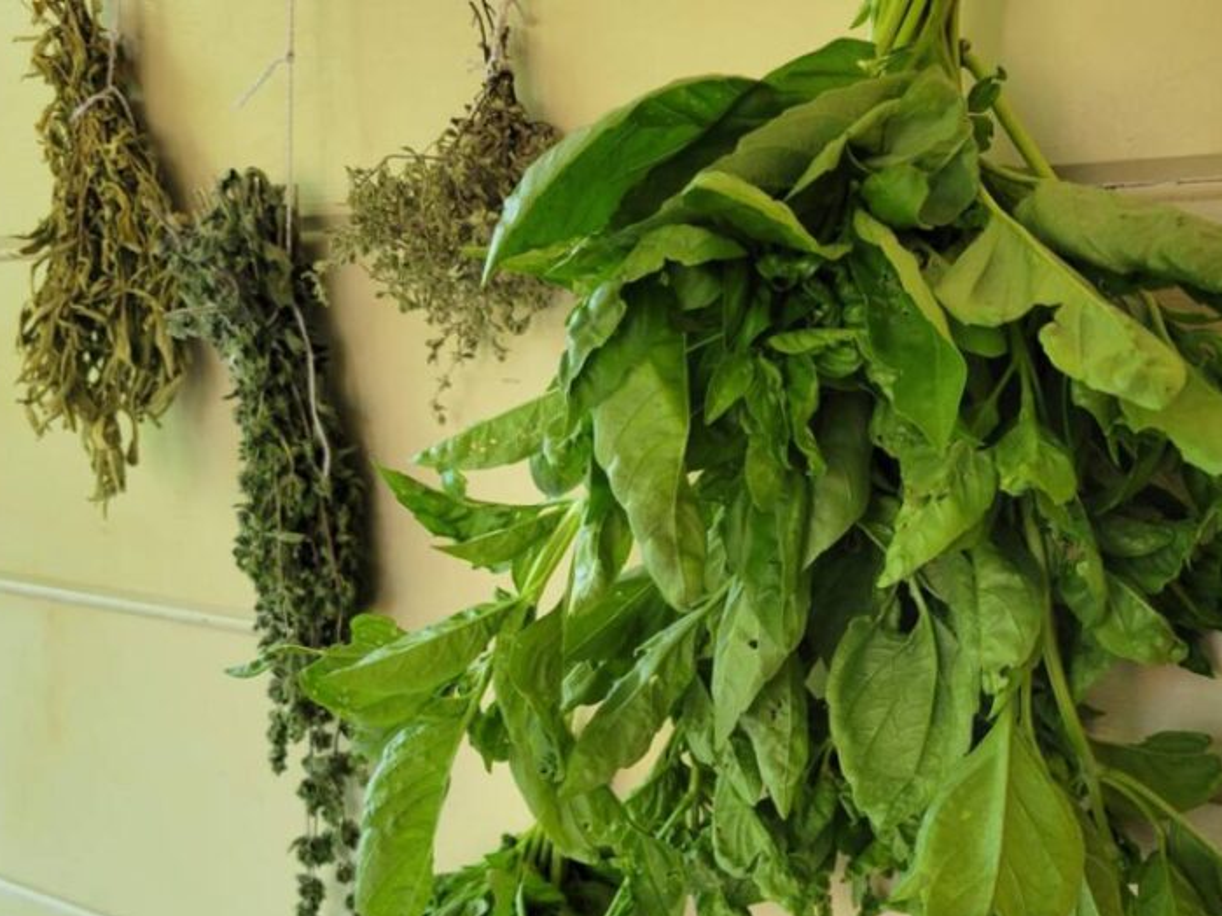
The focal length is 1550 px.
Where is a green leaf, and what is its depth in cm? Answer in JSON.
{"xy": [651, 443], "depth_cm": 41.4}
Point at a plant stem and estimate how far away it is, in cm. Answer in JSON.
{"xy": [1065, 687], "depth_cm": 49.8}
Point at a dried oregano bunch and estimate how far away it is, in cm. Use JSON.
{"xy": [284, 492], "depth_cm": 72.1}
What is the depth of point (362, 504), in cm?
75.0
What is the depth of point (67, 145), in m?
0.774
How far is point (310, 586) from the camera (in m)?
0.728
